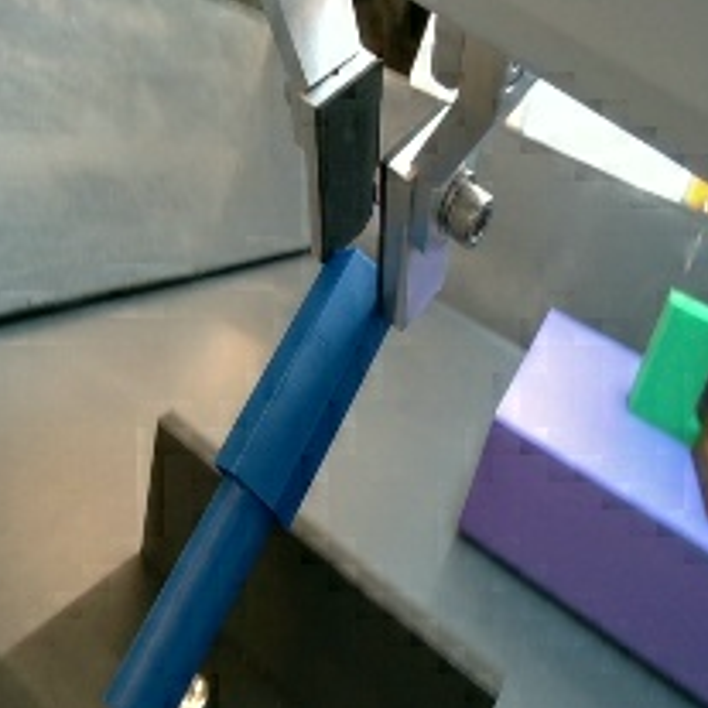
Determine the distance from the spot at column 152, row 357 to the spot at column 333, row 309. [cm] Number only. 19.6
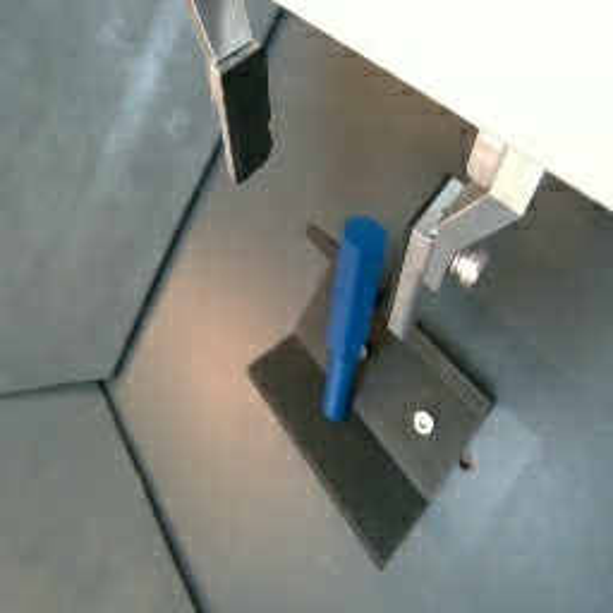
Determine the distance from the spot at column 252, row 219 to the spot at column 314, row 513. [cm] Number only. 17.5
